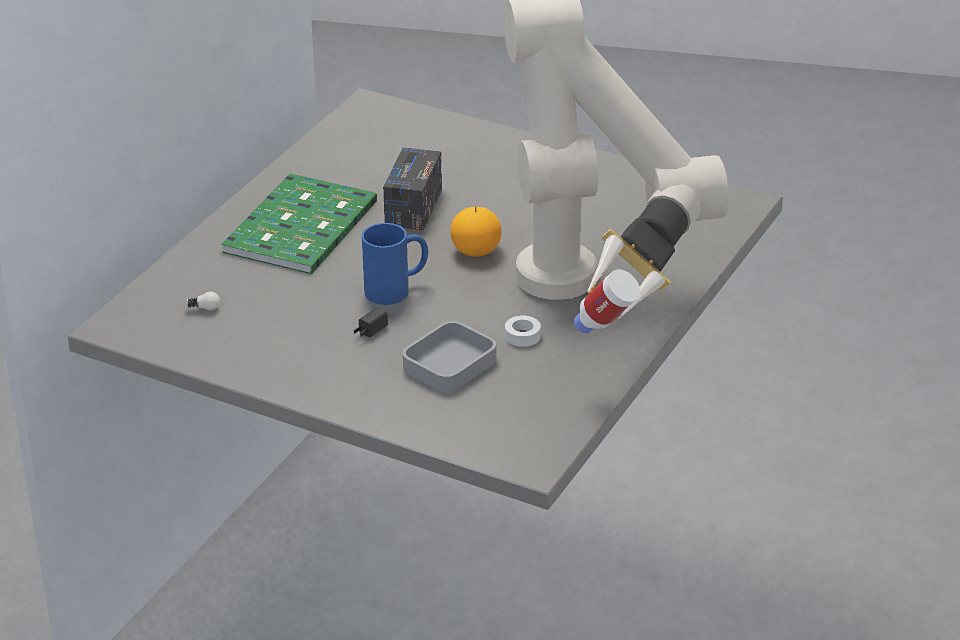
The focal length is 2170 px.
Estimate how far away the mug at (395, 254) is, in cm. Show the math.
Physical size: about 12.0 cm
Endpoints: (395, 224), (395, 303)
Size in pixels = 303 - 224 = 79 px
Distance from the camera = focal length * physical size / size in pixels = 2170 * 12.0 / 79 = 329.6 cm
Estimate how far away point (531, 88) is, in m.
3.20
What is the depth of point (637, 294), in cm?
299.9
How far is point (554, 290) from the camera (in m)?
3.29
